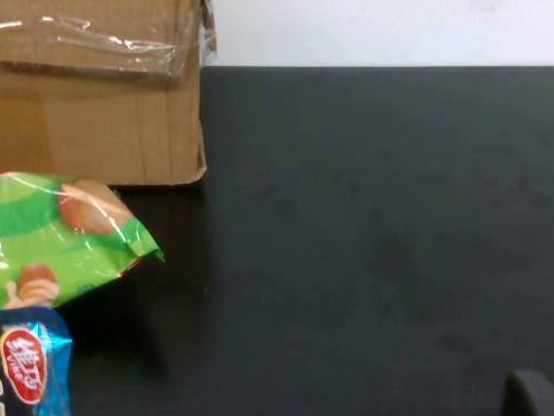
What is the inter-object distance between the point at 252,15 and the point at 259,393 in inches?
15.04

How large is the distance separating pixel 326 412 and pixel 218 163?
22.1cm

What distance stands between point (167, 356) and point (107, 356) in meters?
0.03

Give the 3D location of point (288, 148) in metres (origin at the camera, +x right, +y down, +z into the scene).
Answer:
(0.009, -0.045, 0.513)

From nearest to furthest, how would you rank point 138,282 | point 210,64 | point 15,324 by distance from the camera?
point 15,324
point 138,282
point 210,64

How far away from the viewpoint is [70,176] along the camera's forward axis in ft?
1.52

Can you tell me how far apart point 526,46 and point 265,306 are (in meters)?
0.44

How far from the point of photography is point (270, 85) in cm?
58.6

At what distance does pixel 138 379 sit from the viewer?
13.20 inches

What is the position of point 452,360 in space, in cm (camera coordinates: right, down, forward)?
(9.4, 8.2, 36.1)

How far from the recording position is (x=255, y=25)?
0.62 metres

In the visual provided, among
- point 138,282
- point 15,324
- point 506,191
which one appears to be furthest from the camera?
point 506,191

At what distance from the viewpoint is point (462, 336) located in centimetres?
37.5

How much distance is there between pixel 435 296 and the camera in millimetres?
397

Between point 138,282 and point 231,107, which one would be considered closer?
point 138,282

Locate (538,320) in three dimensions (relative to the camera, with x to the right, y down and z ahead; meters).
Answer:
(0.150, 0.065, 0.390)

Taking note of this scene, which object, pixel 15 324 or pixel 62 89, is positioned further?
pixel 62 89

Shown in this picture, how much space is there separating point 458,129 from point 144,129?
257 millimetres

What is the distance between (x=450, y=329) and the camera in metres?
0.38

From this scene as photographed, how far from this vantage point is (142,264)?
397 millimetres

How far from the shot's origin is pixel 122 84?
1.376 ft

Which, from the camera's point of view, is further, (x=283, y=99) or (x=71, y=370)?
(x=283, y=99)

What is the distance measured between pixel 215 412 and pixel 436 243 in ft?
0.62
